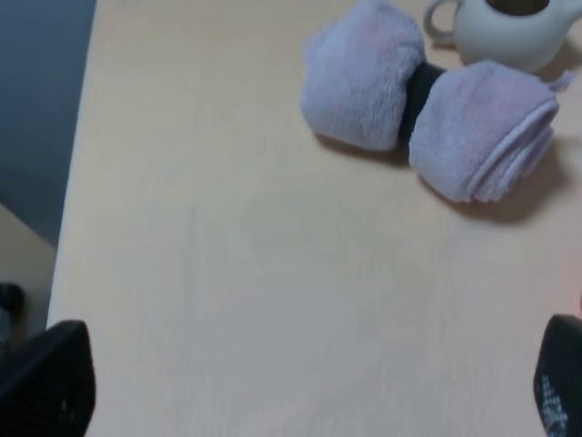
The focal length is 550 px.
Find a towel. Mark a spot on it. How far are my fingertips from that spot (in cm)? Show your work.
Where the fingertips would meet: at (311, 356), depth ≈ 12.4 cm
Towel: at (479, 131), depth ≈ 35.7 cm
Ahead = object depth - fingertip depth = 35.7 - 12.4 = 23.3 cm
Right of the fingertips ≈ 11.4 cm
Down from the fingertips ≈ -8.8 cm
Straight-line distance = sqrt(ahead^2 + right^2 + down^2) = sqrt(23.3^2 + 11.4^2 + (-8.8)^2) = 27.4 cm
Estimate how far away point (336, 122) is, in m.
0.409
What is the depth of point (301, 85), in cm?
48.3
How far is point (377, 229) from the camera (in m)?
0.409
